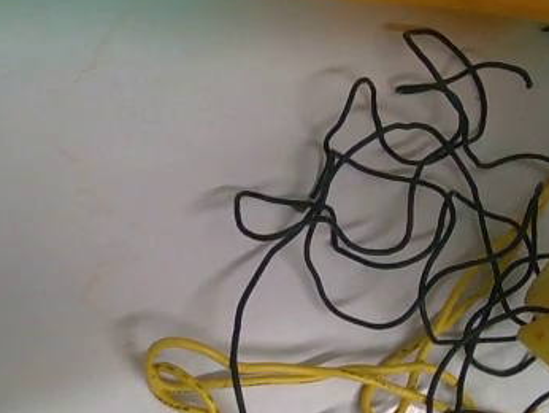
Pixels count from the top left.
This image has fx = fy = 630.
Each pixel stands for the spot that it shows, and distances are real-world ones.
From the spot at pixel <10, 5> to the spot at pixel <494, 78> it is 16.1 cm.
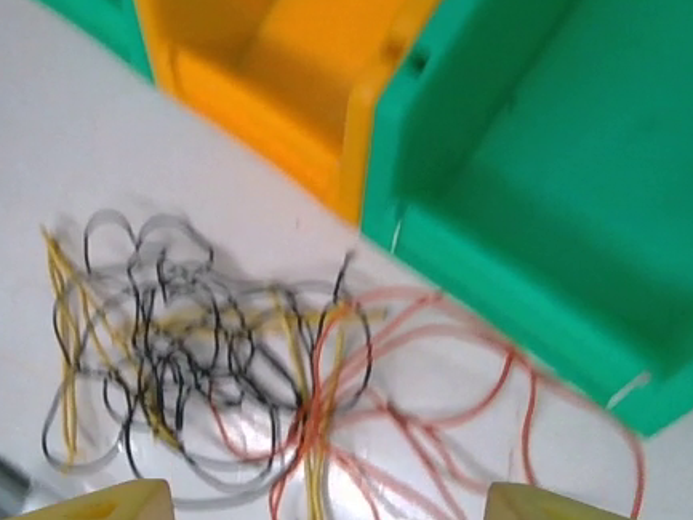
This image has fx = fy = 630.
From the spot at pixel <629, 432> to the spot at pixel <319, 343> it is 12.7 cm.
